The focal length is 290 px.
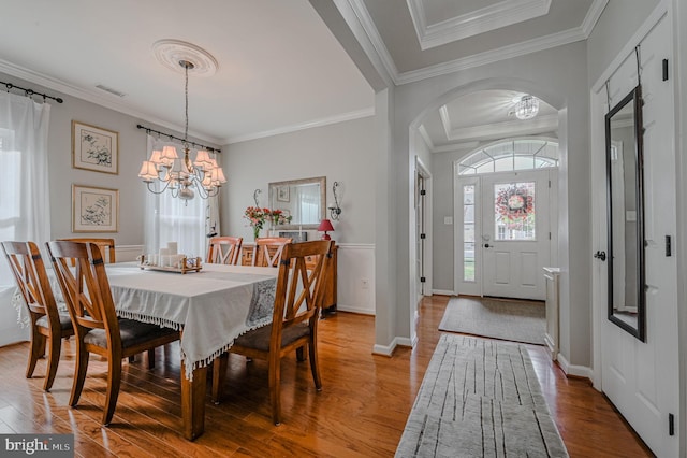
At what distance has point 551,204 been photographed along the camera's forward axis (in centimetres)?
443

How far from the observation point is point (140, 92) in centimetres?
329

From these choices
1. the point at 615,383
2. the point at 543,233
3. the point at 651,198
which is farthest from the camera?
the point at 543,233

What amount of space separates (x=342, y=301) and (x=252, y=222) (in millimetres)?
1751

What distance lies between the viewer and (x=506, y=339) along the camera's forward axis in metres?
2.89

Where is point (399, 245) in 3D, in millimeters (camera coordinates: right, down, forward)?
(546, 161, 2777)

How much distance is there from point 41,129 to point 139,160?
953mm

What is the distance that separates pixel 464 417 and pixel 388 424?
449mm

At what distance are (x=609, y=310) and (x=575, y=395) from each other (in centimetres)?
61

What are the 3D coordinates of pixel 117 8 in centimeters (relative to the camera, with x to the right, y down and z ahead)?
(-161, -157, 204)

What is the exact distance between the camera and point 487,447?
142 centimetres

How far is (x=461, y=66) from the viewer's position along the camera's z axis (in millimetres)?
2516

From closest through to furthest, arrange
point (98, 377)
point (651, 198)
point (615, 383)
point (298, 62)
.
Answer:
point (651, 198), point (615, 383), point (98, 377), point (298, 62)

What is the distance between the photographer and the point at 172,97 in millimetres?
3402

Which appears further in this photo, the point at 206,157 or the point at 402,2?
the point at 206,157

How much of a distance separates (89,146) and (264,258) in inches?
96.7

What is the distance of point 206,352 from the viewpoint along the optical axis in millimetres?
1402

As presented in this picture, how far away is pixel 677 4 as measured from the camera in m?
1.15

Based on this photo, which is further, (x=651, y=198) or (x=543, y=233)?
(x=543, y=233)

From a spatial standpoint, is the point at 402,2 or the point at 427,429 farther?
the point at 402,2

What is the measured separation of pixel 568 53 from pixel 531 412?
2549mm

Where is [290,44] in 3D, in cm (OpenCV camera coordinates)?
(-46, -158, 246)

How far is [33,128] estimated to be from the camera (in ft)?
9.44
